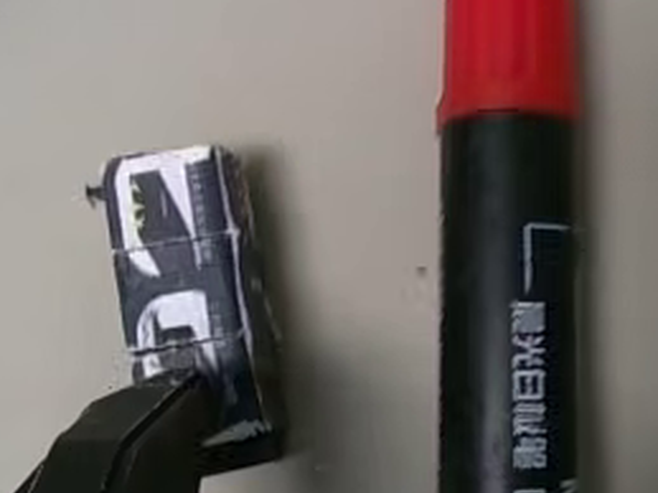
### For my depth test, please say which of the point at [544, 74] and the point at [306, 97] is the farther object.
point at [306, 97]

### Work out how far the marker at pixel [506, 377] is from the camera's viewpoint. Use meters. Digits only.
0.117

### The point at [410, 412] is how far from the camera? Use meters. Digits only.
0.137

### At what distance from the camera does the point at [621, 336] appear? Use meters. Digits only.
0.133

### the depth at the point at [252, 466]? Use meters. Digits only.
0.129

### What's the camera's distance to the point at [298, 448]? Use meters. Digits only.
0.139

